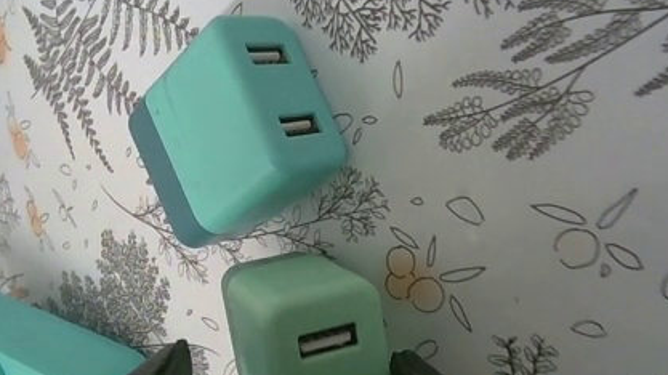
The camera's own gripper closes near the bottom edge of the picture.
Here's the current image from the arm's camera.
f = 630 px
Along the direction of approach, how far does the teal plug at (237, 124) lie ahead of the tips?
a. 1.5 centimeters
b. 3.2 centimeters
b
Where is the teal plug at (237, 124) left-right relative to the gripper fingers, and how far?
1.1 centimeters left
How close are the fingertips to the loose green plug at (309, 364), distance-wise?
1.8 centimeters
